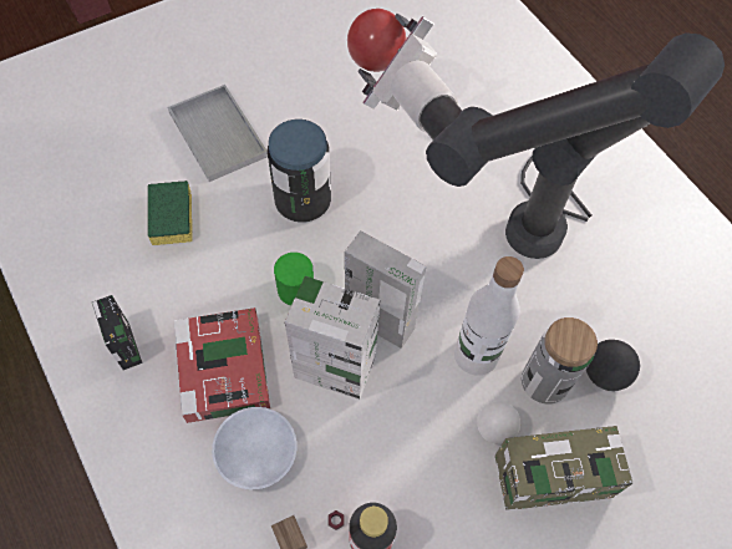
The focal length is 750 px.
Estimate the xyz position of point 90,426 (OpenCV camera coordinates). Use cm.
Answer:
(-35.2, 19.4, 94.0)

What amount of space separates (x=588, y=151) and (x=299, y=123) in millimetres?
377

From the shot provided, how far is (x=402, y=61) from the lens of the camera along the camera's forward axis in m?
0.964

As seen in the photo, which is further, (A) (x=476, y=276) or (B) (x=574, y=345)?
(A) (x=476, y=276)

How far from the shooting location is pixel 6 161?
3.748ft

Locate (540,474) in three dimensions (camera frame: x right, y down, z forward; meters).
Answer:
(0.200, 0.229, 0.847)

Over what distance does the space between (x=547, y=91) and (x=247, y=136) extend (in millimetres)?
489

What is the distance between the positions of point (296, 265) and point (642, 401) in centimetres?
48.7

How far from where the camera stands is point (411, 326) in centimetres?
98.4

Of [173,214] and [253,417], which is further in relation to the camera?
[173,214]

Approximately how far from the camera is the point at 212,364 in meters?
0.950

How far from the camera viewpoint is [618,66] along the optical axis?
255.0 centimetres

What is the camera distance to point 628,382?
3.074 feet

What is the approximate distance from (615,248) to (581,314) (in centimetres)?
12.4

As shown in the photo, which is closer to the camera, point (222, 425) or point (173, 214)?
point (222, 425)

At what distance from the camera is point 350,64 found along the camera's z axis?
1.254m

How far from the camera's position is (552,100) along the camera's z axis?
806 mm
